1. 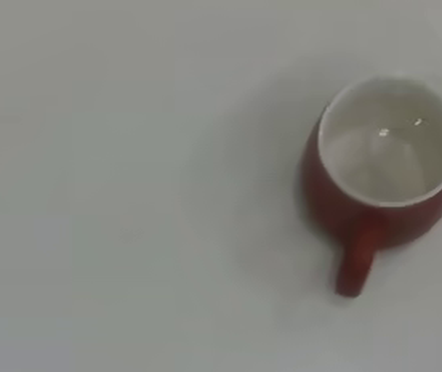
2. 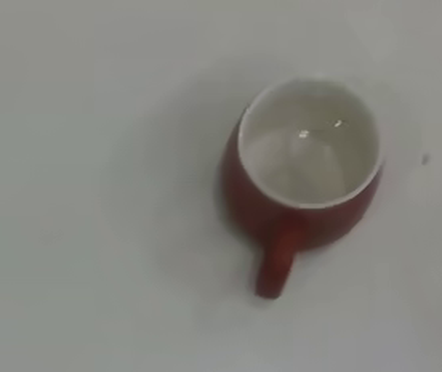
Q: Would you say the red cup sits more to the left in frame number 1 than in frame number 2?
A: No.
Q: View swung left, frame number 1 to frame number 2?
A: No.
